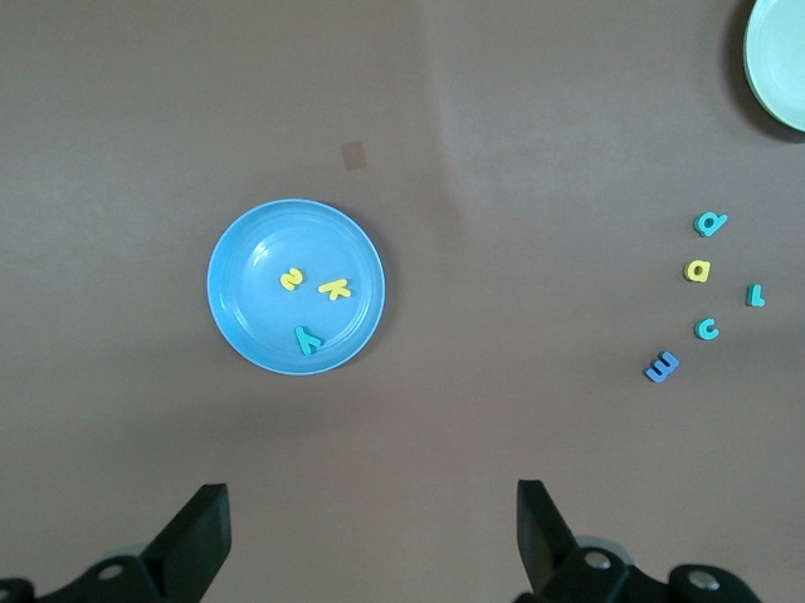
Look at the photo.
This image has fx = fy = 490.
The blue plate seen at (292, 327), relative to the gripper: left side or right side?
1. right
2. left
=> 2
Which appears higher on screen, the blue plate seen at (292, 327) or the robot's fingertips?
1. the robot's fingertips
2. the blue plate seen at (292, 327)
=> 2
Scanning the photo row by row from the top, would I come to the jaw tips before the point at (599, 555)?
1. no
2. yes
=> 2
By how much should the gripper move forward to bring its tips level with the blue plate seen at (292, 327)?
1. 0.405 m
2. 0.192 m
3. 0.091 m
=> 1
